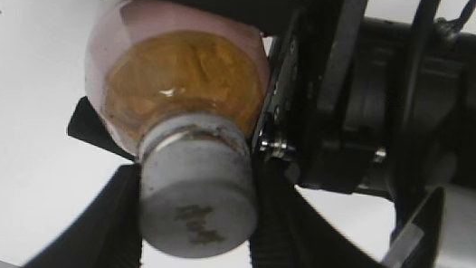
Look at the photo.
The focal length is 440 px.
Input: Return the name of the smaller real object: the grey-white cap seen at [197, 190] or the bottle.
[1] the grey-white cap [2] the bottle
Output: 1
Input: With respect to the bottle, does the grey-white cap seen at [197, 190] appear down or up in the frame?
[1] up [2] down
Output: 2
